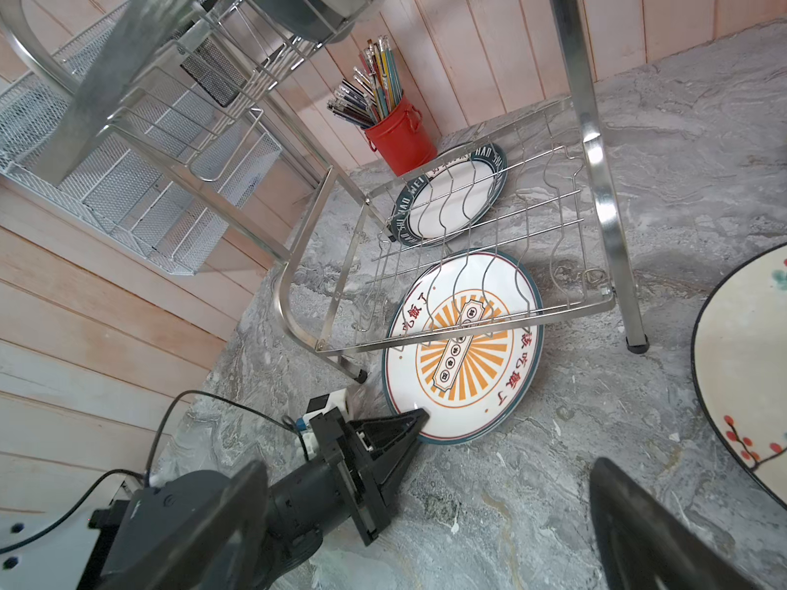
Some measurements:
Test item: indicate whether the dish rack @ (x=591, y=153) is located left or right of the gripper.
right
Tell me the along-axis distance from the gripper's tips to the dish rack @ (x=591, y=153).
15.7cm
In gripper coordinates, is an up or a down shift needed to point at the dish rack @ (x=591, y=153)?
up
